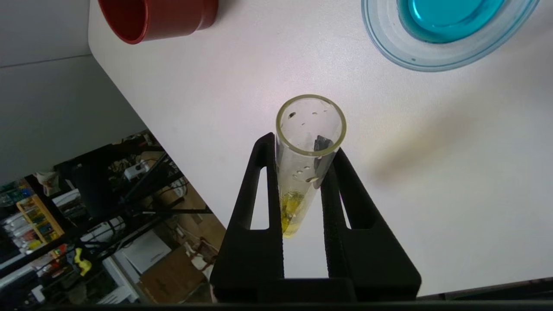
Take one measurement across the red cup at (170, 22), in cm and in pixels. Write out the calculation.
True size ≈ 10.4 cm
Edge pixels: (107, 22), (214, 22)
Size in the image = 214 - 107 = 107 px
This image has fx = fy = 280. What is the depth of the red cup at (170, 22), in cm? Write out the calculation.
Distance = focal length * true size / size in the image = 280 * 10.4 / 107 = 27.2 cm
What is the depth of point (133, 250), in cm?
245.1
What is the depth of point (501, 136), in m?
0.196
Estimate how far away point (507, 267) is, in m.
0.228
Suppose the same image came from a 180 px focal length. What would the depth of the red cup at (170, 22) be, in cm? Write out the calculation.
Distance = focal length * true size / size in the image = 180 * 10.4 / 107 = 17.5 cm
